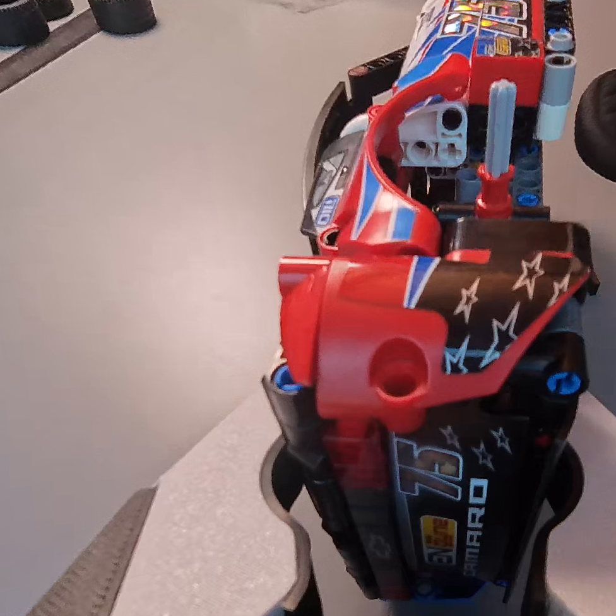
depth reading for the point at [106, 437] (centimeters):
21.7
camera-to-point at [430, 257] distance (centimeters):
8.3
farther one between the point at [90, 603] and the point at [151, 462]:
point at [151, 462]
